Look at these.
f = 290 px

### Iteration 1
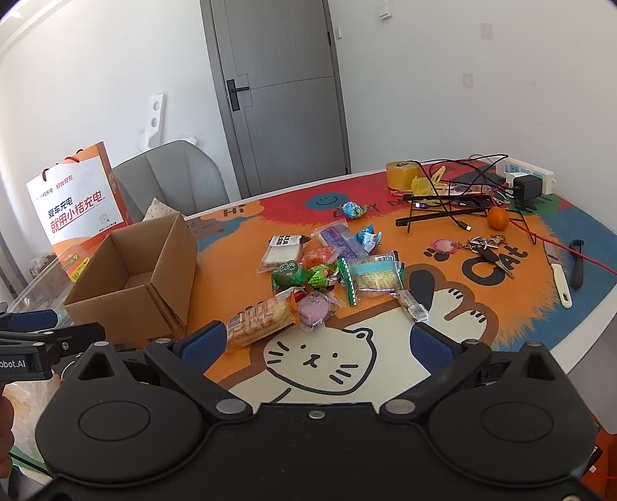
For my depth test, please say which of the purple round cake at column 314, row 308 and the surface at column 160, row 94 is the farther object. The more distant is the surface at column 160, row 94.
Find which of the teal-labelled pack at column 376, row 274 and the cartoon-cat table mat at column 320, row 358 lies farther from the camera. The teal-labelled pack, by depth.
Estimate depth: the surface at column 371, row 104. Around 149.4 cm.
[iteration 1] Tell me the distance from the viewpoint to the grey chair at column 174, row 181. 101.0 cm, roughly.

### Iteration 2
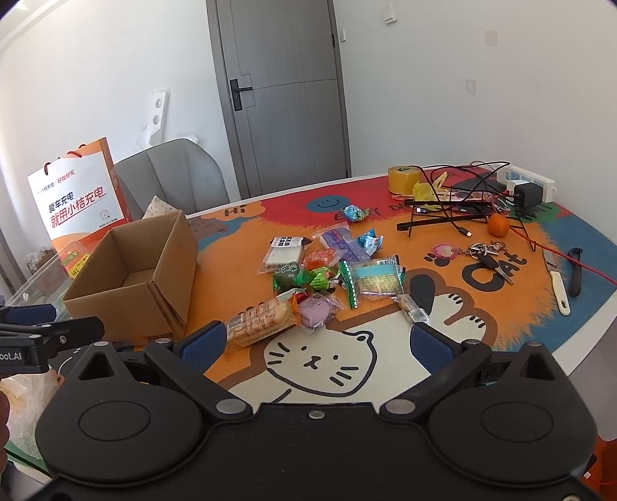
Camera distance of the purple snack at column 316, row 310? Roughly 32.4 cm from the viewpoint.
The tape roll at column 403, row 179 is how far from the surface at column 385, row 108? They're about 99.2 cm apart.
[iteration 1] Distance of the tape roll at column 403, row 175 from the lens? About 59.5 cm from the camera.
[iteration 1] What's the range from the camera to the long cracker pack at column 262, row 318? 30.4 cm or so.
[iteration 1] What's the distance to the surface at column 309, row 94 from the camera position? About 184.0 cm.
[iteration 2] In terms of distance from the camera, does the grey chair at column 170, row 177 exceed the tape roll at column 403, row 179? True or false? True.
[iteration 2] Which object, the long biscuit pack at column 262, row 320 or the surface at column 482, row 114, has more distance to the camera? I think the surface at column 482, row 114.
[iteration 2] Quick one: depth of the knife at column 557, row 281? The depth is 31.9 cm.
